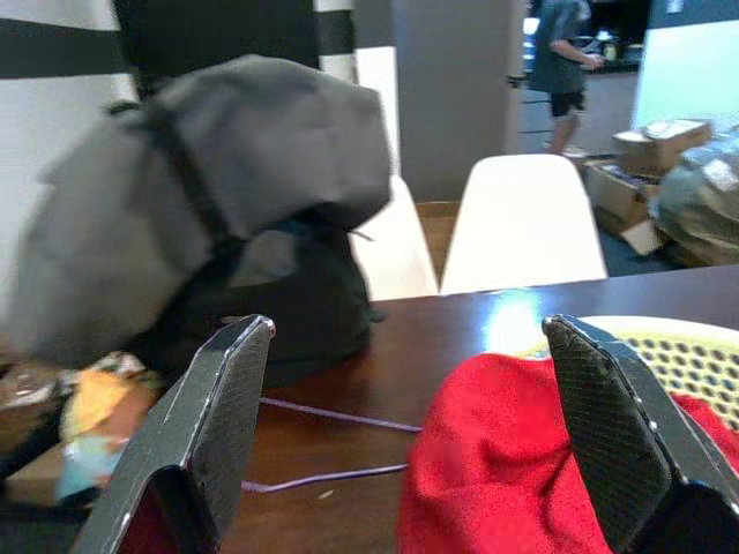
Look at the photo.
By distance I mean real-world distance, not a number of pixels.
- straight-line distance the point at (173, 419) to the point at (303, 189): 14.8 inches.
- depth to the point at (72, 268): 16.0 inches.
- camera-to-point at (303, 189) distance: 17.1 inches.
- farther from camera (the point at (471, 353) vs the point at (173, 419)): The point at (471, 353).
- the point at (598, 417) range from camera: 3.4 inches.
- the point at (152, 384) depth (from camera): 19.4 inches.
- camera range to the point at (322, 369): 19.8 inches.
